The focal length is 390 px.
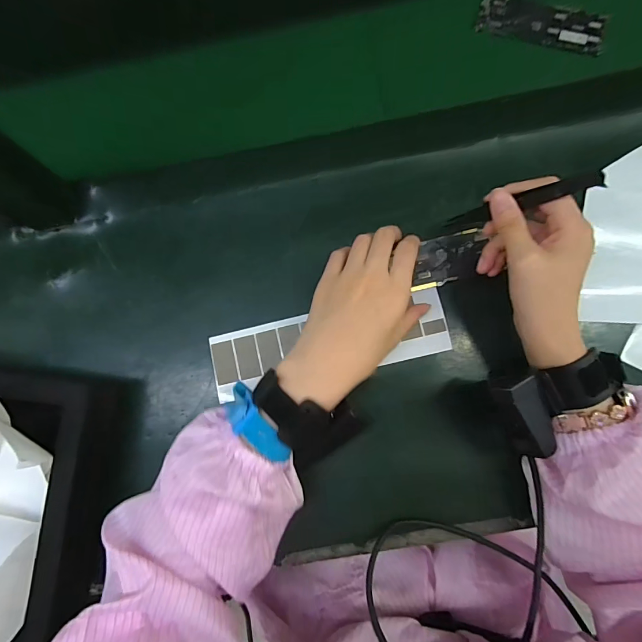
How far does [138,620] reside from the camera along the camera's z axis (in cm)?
23.7

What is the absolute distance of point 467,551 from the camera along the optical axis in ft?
1.262

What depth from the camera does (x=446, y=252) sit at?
1.196ft

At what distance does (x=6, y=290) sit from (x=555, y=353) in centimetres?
49.5

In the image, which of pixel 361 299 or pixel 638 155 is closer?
pixel 361 299

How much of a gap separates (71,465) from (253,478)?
17.0 cm

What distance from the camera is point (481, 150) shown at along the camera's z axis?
377 mm

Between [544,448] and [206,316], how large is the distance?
12.08 inches

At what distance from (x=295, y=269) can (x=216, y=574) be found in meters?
0.255

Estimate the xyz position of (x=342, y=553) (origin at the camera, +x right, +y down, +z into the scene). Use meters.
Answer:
(0.019, 0.204, 0.330)

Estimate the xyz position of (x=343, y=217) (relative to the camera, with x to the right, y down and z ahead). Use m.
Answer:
(0.022, -0.100, 0.379)

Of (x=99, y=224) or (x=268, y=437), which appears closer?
(x=268, y=437)

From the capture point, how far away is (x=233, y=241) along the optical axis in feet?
1.257

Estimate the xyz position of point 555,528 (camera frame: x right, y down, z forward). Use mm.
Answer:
(186, 165, 301)

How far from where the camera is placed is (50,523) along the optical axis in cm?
30.6

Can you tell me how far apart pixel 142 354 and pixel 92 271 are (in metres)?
0.099

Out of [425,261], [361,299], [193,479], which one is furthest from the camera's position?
[425,261]

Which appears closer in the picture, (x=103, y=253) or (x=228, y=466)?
(x=228, y=466)

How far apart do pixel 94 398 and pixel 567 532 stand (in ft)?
1.316

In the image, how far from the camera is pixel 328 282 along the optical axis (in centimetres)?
31.2

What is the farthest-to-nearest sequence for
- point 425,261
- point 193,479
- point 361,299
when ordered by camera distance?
1. point 425,261
2. point 361,299
3. point 193,479

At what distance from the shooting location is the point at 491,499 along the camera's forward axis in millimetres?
329

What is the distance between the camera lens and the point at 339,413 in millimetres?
305
